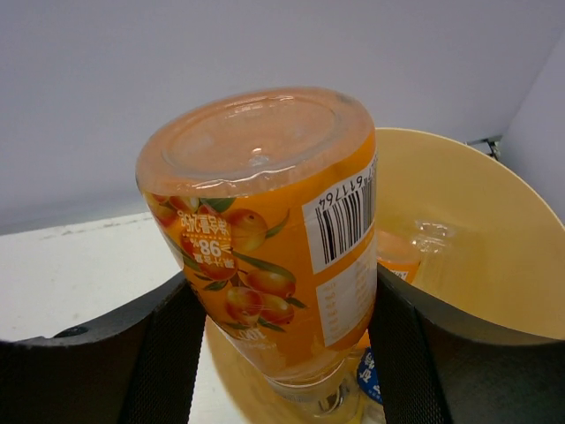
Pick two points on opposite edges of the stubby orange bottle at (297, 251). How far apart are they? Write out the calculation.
True span ≈ 5.9 cm
Endpoints: (173, 253), (375, 251)
Span in pixels = √((375 - 173)² + (253 - 251)²) = 202 px
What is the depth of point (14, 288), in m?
0.540
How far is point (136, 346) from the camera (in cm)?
7.1
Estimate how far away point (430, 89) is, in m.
0.446
